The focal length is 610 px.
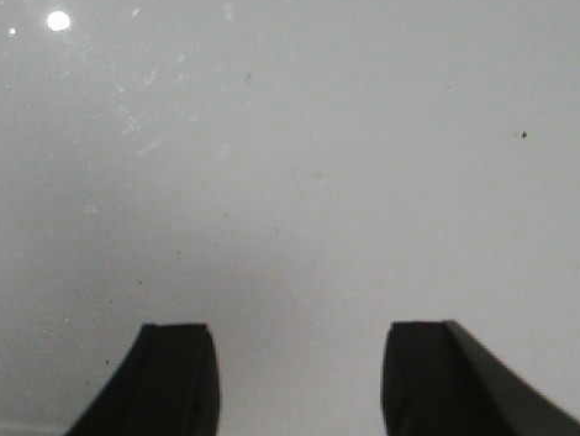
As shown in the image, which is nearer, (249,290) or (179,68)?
(249,290)

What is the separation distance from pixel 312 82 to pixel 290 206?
0.227ft

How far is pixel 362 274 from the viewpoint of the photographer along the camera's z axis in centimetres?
29.4

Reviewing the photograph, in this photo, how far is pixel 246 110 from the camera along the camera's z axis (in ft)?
1.006

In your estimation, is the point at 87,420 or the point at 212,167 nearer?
the point at 87,420

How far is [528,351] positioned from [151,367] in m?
0.246

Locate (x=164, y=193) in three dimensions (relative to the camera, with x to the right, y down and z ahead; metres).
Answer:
(-0.060, -0.012, 0.289)

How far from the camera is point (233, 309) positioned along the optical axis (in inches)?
11.04

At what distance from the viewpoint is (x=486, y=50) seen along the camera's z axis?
33.9 centimetres

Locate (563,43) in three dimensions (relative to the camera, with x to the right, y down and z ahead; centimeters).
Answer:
(15.6, -9.9, 34.8)

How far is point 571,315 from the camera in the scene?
0.306 meters

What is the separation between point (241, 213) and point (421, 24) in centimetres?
14.9

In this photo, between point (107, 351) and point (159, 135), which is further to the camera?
point (159, 135)

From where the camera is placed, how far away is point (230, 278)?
28.4 cm

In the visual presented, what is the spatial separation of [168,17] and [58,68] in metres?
0.061

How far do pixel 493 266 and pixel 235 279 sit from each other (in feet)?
0.424

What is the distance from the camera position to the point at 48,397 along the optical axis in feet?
0.851

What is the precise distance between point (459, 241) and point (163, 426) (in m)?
0.246

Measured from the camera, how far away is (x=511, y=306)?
30.2 cm

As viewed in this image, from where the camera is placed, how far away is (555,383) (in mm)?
296

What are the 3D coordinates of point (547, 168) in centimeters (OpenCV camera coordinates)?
(13.7, -2.6, 32.6)

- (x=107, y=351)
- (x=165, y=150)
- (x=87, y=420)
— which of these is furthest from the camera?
(x=165, y=150)

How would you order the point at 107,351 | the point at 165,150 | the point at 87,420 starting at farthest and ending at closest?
the point at 165,150
the point at 107,351
the point at 87,420
